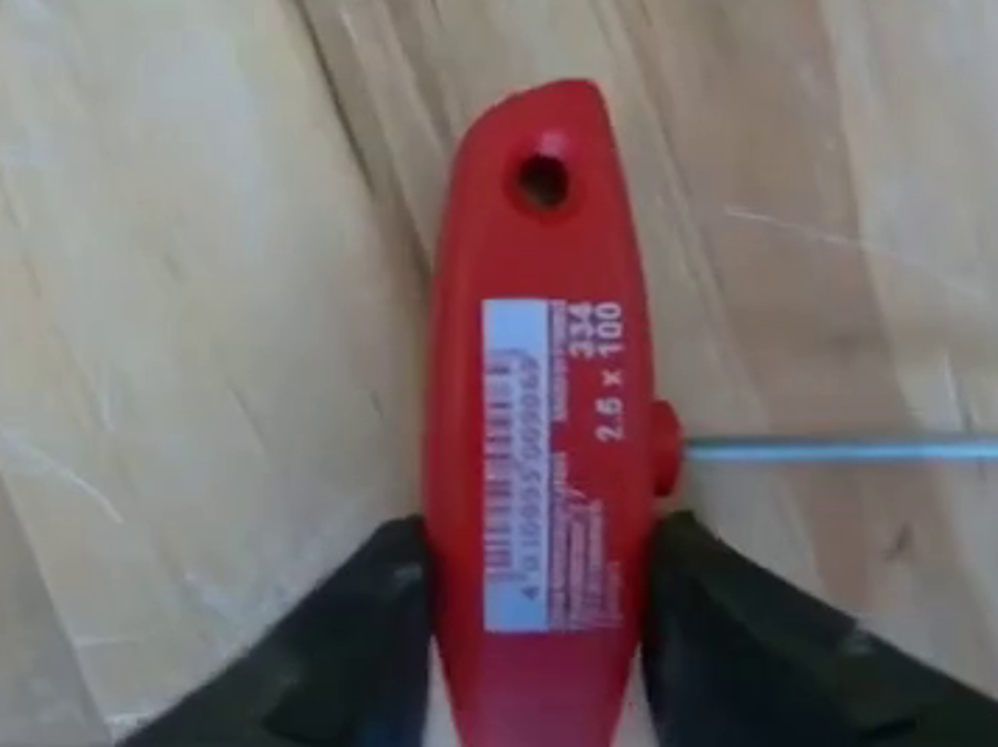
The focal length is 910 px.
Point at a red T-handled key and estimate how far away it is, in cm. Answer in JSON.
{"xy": [552, 432], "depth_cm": 8.7}
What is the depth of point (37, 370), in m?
0.091
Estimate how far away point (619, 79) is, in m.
0.093
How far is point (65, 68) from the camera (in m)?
0.088
